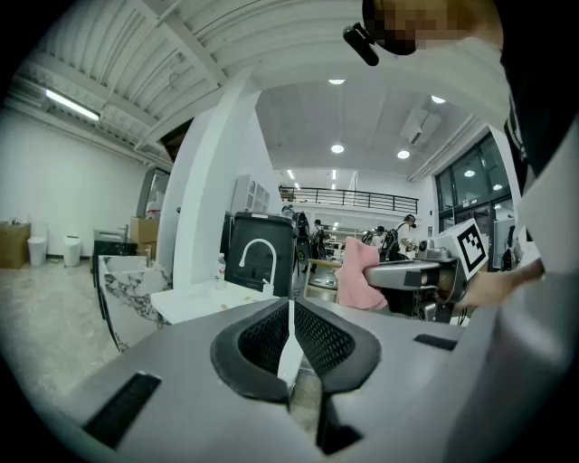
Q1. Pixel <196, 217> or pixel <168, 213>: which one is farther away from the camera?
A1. Pixel <168, 213>

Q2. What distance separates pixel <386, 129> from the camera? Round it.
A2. Around 3.44 meters

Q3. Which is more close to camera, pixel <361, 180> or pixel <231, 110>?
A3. Pixel <231, 110>

